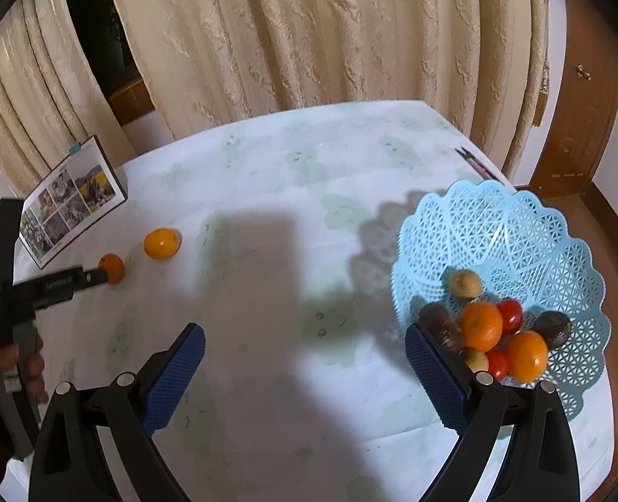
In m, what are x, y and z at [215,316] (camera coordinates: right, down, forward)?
(-0.084, 0.059, 0.213)

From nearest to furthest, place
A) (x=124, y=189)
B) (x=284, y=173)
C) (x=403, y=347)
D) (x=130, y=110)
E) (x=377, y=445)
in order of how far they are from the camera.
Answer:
(x=377, y=445)
(x=403, y=347)
(x=284, y=173)
(x=124, y=189)
(x=130, y=110)

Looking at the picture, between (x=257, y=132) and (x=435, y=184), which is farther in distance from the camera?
(x=257, y=132)

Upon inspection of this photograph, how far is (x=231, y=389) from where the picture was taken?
0.17 meters

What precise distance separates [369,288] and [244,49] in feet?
2.14

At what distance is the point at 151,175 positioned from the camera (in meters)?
0.40

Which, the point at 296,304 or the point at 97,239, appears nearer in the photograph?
the point at 296,304

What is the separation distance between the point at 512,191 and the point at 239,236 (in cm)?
34.9

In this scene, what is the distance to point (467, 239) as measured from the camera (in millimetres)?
202

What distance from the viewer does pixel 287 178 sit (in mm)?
313

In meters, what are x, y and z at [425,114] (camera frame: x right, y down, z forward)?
(0.213, -0.248, 0.383)

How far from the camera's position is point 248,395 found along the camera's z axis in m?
0.17

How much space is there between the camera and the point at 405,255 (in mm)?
168

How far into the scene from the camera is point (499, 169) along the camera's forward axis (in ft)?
2.36

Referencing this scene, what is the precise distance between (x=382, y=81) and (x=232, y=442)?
0.84 metres

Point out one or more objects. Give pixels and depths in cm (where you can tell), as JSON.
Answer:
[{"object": "small clipper", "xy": [477, 166], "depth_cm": 28.5}, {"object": "light blue lattice basket", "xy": [526, 240]}]

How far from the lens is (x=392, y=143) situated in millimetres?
332

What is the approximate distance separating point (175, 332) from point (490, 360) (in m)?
0.26
